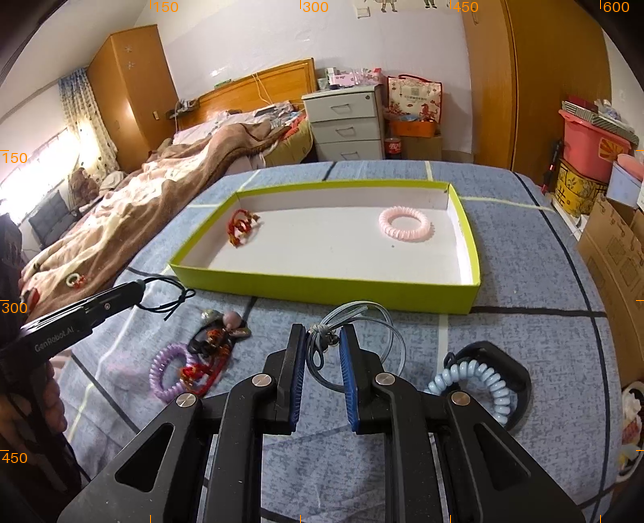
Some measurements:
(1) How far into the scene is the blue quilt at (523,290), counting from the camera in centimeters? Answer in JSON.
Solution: {"result_cm": 15.4}
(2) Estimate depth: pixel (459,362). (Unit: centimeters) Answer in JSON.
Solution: {"result_cm": 12.2}
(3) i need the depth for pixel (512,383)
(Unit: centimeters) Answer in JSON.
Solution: {"result_cm": 10.7}
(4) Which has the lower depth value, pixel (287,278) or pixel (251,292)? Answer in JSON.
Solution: {"result": "pixel (287,278)"}
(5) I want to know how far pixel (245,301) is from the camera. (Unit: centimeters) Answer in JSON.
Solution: {"result_cm": 21.0}
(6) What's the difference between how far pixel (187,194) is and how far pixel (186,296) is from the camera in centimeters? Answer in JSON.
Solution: {"result_cm": 44.6}
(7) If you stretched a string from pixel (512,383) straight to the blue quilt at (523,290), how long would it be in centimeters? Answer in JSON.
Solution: {"result_cm": 8.7}
